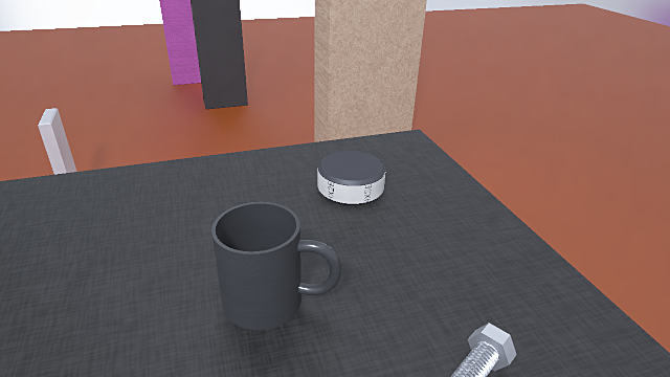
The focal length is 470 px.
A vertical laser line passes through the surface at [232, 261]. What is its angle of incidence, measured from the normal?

90 degrees.

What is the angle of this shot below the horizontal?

32 degrees.

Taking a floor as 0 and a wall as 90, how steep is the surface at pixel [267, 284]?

90 degrees.

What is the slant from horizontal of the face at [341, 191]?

90 degrees.

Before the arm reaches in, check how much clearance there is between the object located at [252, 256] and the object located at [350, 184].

13.8 cm.

